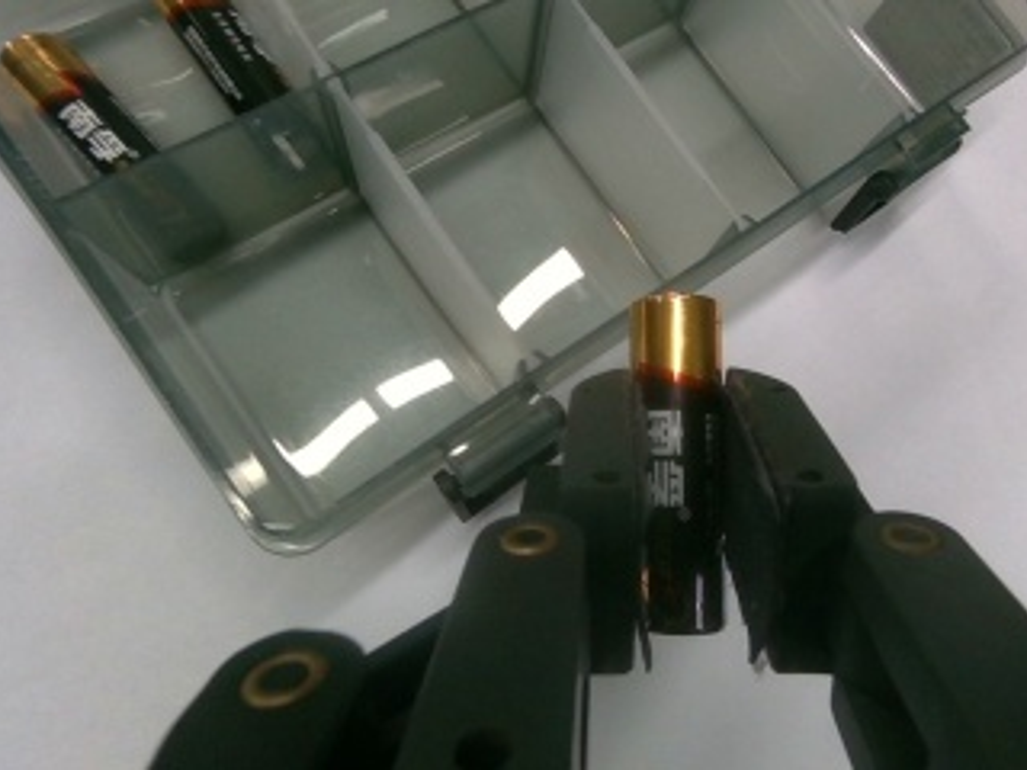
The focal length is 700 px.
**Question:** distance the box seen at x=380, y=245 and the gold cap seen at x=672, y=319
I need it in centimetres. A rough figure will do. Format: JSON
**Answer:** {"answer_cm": 9}

